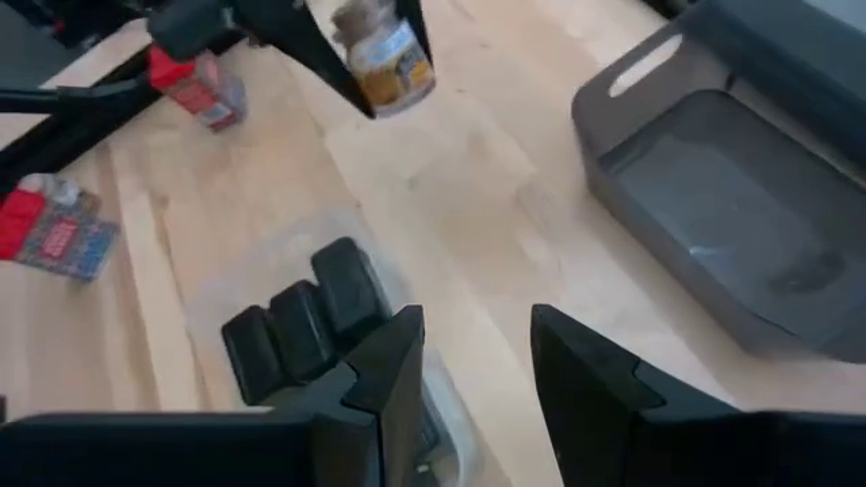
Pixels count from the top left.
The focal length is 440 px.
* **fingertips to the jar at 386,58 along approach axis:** 15.3 cm
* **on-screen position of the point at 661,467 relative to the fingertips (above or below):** below
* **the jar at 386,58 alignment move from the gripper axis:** 3.6 cm to the left / 6.6 cm up
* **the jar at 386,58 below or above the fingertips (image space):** above
